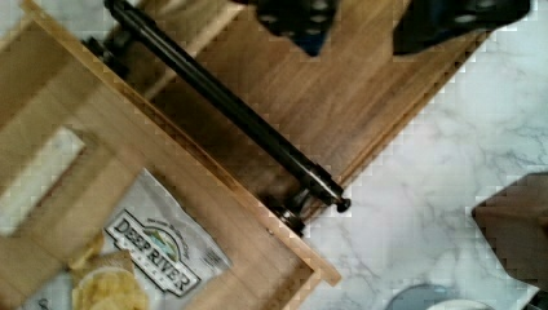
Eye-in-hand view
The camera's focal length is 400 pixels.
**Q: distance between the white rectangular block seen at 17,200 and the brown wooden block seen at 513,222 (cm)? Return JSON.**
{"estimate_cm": 45.6}

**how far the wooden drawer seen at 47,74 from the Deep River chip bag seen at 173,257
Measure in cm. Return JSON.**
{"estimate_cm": 22.8}

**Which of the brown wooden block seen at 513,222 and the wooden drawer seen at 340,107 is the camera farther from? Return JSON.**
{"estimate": "wooden drawer"}

